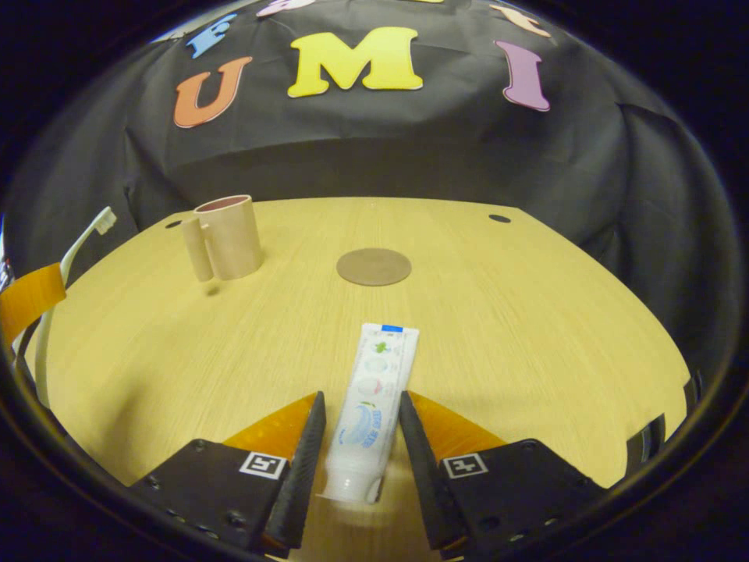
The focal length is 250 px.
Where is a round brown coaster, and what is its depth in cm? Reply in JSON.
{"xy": [369, 266], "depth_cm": 32.4}
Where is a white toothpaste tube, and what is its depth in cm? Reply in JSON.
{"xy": [386, 346], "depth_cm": 19.1}
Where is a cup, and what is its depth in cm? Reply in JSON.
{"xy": [220, 225], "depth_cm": 24.9}
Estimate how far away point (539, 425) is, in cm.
12.6
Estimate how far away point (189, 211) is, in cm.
66.3
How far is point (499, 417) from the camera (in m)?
0.139
